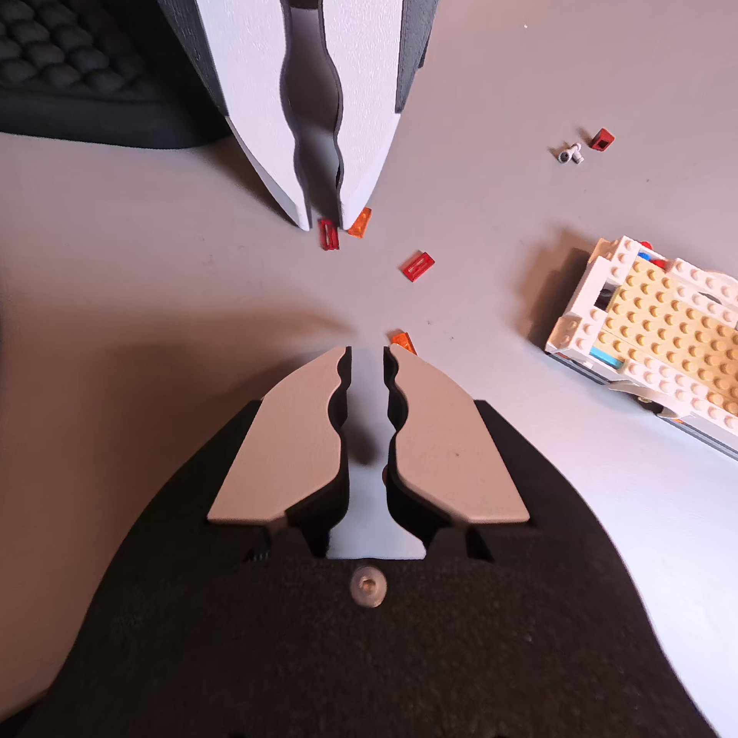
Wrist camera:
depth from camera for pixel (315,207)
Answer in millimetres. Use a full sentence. Along the camera's viewing axis, pixel (315,207) is 170 mm out.
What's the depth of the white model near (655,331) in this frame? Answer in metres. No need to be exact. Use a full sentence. The white model near (655,331) is at a depth of 0.15 m.
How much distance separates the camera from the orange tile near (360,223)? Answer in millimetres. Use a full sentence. The orange tile near (360,223) lies at roughly 169 mm from the camera.
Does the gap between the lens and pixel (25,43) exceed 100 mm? yes
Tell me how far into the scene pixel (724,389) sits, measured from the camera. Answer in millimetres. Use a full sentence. In camera coordinates, pixel (724,389) has a depth of 143 mm.
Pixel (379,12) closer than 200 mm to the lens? yes
